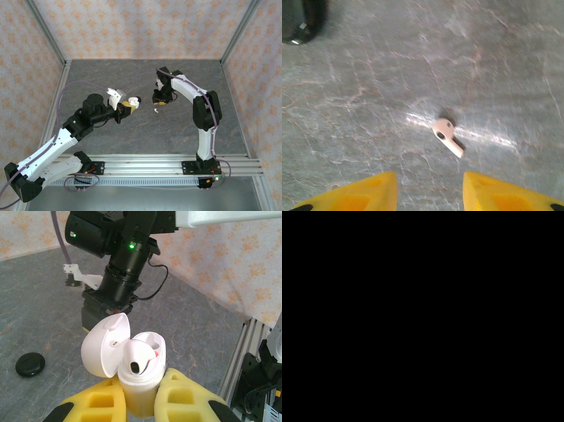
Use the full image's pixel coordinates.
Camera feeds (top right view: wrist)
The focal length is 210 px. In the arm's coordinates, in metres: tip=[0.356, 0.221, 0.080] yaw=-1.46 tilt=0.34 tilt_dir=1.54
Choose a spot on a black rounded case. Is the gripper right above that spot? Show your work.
Black rounded case: at (286, 5)
Spot straight below the gripper: (459, 119)
Offset right in the picture ≈ -0.107 m
Offset up in the picture ≈ 0.072 m
Picture right, in the arm's axes = (cos(yaw), sin(yaw)) = (cos(-1.46), sin(-1.46)) = (0.111, -0.994)
Picture up, in the arm's axes = (-sin(yaw), cos(yaw)) = (0.994, 0.111)
Move = offset right × picture right + offset up × picture up = -0.107 × (0.111, -0.994) + 0.072 × (0.994, 0.111) = (0.060, 0.114) m
New position = tip + move = (0.356, 0.221) + (0.060, 0.114) = (0.416, 0.335) m
Length of the move = √(0.060² + 0.114²) = 0.129 m
Lined up (within 0.02 m)? 0.129 ≥ 0.02, so no
